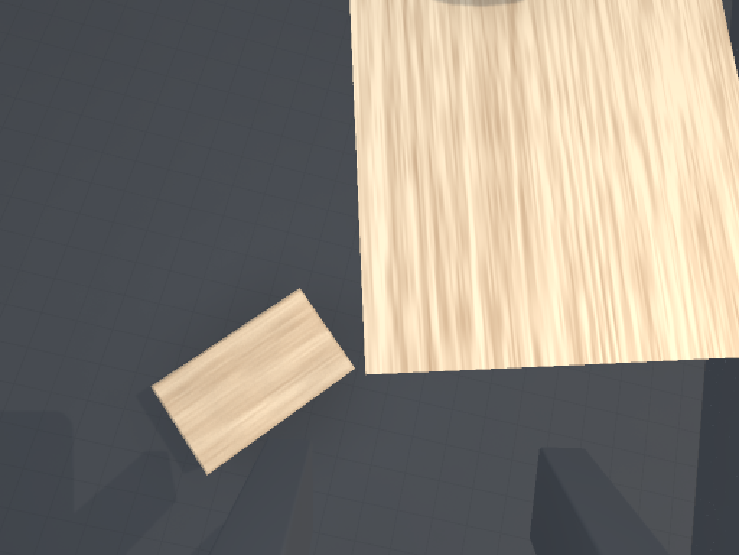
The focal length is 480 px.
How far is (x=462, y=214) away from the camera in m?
0.26

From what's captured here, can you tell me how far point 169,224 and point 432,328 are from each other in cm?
14.6

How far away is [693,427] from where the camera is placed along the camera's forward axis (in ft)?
0.83

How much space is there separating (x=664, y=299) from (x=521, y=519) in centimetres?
14.2

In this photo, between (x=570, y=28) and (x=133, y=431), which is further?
(x=570, y=28)

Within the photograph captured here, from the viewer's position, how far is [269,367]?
0.20 m

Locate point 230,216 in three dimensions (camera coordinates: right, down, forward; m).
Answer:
(-0.073, -0.032, 0.251)

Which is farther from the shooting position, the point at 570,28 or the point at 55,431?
the point at 570,28

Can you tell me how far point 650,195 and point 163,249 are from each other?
27.2 centimetres

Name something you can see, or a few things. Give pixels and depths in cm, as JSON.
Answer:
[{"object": "block", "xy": [251, 380], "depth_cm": 19.6}]

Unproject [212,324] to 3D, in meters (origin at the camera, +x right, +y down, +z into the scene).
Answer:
(-0.078, 0.023, 0.239)

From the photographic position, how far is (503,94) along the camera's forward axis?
281 mm

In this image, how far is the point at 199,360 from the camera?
0.20 m

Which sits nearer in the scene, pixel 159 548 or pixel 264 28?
pixel 159 548

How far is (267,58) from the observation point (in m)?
0.27

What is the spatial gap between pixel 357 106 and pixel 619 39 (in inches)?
6.79

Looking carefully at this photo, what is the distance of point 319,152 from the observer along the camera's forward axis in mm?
263

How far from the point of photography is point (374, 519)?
22.9 cm
